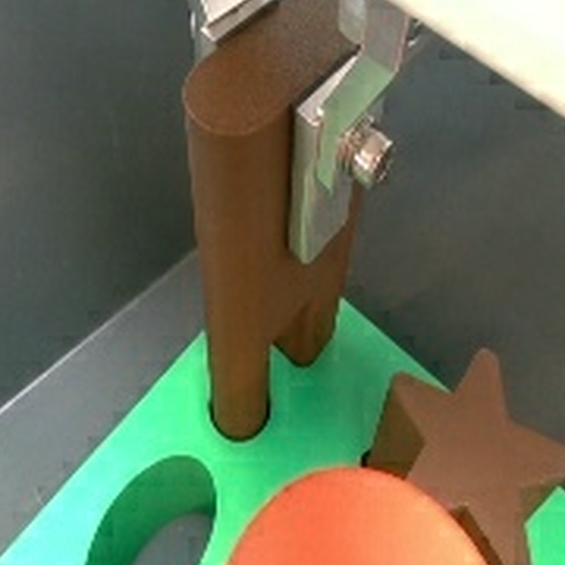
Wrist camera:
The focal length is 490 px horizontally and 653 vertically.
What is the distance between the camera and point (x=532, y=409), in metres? 0.233
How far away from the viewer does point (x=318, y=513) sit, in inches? 3.3
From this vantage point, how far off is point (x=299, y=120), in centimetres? 11.9
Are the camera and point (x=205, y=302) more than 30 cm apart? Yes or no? no
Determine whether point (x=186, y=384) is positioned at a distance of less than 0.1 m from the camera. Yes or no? no
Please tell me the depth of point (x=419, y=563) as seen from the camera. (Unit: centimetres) 8.1
